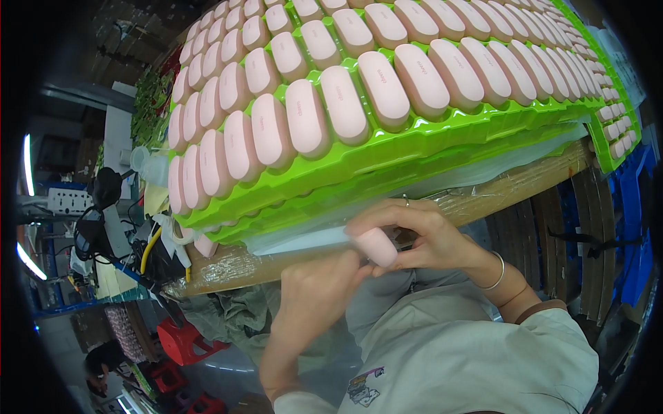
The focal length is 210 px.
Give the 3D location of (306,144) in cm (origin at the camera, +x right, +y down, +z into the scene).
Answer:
(-2.4, -4.6, 13.6)

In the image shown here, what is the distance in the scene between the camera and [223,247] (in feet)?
0.979

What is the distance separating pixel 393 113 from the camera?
12.5 cm

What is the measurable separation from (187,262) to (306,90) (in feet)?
1.170

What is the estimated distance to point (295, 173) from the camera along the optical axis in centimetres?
15.1

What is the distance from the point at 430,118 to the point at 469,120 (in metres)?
0.031

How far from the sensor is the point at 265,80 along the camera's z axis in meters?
0.145

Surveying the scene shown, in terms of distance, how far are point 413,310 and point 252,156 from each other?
36.6 cm

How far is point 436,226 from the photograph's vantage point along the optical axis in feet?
0.558

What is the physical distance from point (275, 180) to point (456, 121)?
0.461 ft

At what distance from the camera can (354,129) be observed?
130mm

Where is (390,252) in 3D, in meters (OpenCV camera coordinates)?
(0.041, 0.033, 0.176)

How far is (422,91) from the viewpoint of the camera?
0.387 ft

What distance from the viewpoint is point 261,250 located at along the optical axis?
26.5 cm

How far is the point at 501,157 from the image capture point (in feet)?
0.601

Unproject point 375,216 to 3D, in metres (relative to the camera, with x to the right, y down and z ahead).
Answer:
(0.027, 0.003, 0.170)
